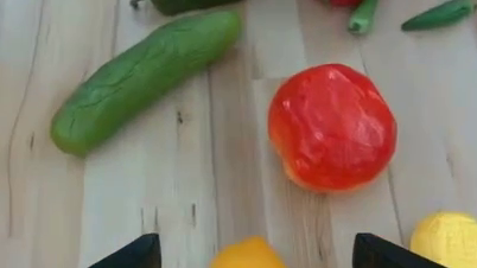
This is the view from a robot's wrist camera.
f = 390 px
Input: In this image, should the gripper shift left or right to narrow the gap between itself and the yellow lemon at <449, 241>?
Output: Right.
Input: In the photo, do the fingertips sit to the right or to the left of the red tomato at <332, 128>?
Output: Left.
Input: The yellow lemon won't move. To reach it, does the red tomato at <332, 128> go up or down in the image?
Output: Down.
